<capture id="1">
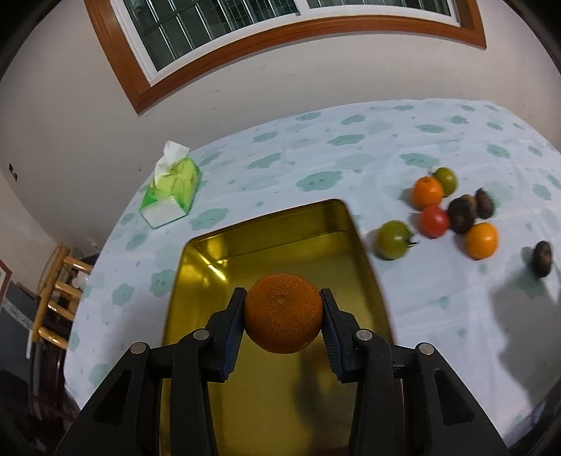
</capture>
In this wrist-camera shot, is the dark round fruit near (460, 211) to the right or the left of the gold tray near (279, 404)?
right
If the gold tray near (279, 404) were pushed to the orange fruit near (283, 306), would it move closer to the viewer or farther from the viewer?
closer
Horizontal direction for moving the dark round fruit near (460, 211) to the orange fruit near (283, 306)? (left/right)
left
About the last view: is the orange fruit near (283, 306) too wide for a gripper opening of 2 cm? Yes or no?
yes
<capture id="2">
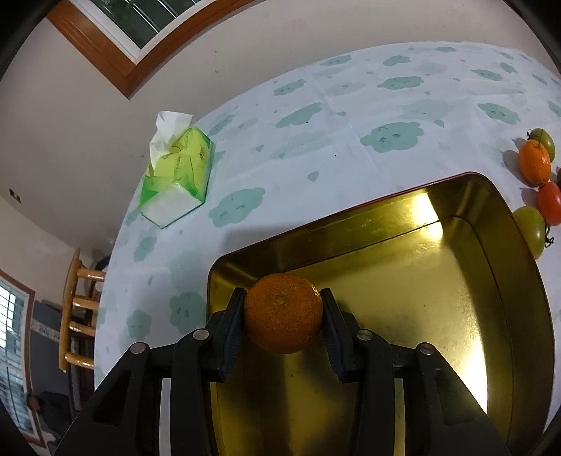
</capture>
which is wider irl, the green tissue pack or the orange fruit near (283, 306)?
the green tissue pack
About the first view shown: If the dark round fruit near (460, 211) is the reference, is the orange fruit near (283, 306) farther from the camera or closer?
closer
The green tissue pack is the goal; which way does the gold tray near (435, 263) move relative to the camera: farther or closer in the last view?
farther
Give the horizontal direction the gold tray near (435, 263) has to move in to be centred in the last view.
left
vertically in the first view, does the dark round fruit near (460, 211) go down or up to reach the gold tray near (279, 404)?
down
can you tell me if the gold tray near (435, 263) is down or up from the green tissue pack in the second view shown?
down
